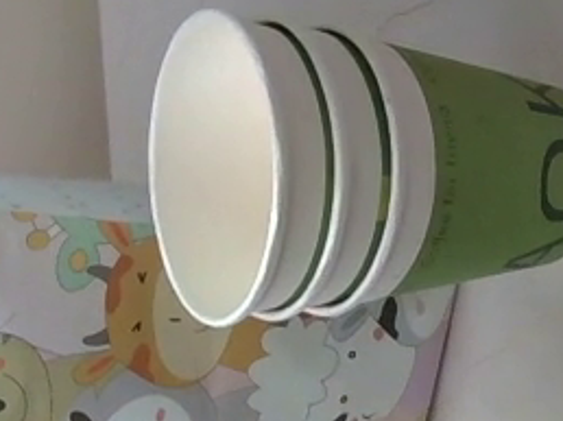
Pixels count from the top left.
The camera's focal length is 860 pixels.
Which one's further back, the point at (544, 413) or the point at (450, 415)? The point at (450, 415).
Find the distance between the point at (62, 234) and the camera. Approximately 28.7 centimeters.
What's the straight distance from the point at (62, 234) over to the point at (97, 334)? Approximately 3.5 centimeters.
Work out how far the point at (97, 334) is from the camera's viewpoint. Approximately 29.5 centimeters.
So which is further, the point at (319, 361) or the point at (5, 413)? The point at (319, 361).
Roughly how far is the point at (319, 361) from the point at (544, 413) in the actual scene? Approximately 9.2 centimeters.
